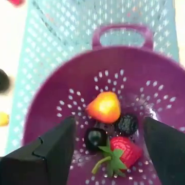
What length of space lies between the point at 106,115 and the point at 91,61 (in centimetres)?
5.4

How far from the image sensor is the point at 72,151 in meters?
0.10

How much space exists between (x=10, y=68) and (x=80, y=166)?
326 mm

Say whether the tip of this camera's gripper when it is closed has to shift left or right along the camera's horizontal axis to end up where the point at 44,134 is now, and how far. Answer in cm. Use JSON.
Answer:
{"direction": "left", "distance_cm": 3.4}

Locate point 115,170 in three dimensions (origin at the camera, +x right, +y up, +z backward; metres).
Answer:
(0.021, -0.071, -0.150)

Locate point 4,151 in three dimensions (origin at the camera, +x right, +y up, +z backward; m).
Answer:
(-0.183, -0.124, -0.345)

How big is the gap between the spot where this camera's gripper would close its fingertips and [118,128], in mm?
64

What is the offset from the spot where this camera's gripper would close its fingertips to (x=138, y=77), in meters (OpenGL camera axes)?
(0.033, 0.035, -0.050)

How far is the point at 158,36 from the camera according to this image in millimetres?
354

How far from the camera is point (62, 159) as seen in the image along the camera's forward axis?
7.7 cm

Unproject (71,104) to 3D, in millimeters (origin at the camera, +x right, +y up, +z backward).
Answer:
(-22, -13, -175)

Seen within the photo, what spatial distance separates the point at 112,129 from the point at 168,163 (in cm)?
9.9

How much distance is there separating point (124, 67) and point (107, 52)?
2.2 centimetres

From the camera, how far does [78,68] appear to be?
0.16 m

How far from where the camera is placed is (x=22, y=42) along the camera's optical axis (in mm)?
408

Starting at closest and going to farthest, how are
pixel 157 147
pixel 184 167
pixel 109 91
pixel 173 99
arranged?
1. pixel 184 167
2. pixel 157 147
3. pixel 173 99
4. pixel 109 91

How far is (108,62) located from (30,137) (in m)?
0.10

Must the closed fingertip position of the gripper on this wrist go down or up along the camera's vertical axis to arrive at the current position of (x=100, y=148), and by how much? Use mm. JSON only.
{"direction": "down", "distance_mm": 35}

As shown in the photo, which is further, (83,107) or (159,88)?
(83,107)

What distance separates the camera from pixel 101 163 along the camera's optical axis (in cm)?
15.5

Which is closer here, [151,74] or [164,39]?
[151,74]

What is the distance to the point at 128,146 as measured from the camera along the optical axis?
0.15 meters

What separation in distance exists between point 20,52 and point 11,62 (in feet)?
0.10

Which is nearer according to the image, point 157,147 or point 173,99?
point 157,147

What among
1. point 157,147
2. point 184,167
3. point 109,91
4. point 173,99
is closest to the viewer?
point 184,167

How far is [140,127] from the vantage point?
0.17m

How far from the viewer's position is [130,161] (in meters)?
0.15
